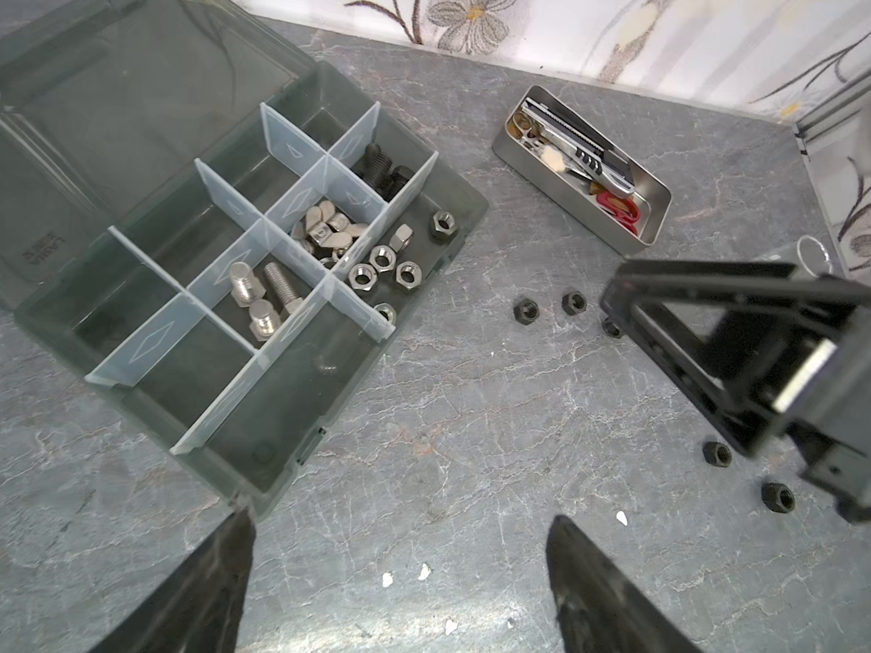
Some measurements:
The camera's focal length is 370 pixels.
- In which lateral direction, left or right, does the open dark grey box seen at (473, 205) sit relative to the gripper?
- right
- What's the approach distance from the fingertips to the open dark grey box seen at (473, 205)?
- approximately 28.5cm
- wrist cam: the open dark grey box seen at (473, 205) above or below the jaws' center line, how far
- 2.6cm up
